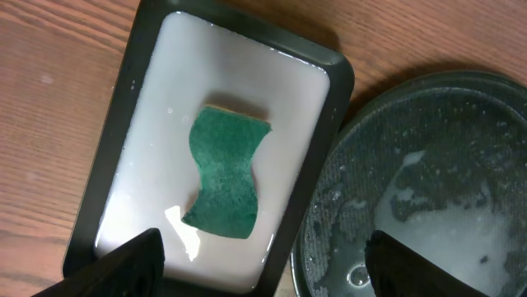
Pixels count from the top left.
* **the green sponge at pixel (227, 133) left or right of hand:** left
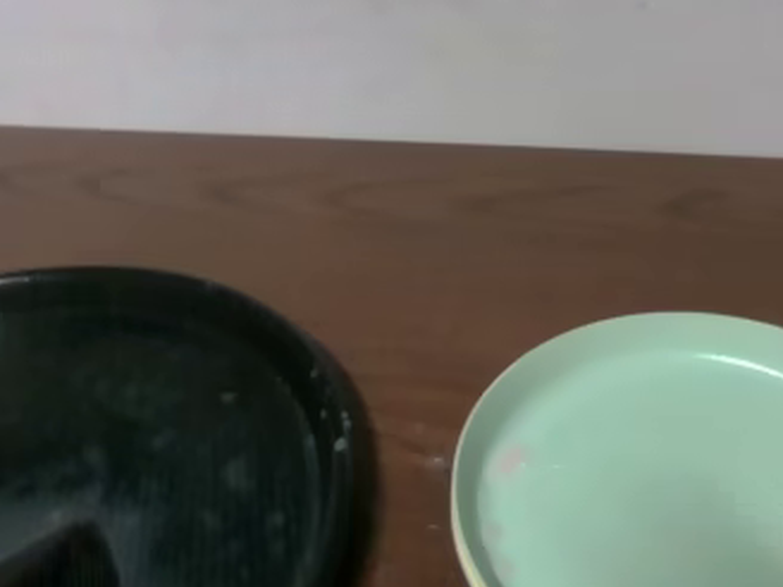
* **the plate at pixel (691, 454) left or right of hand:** right
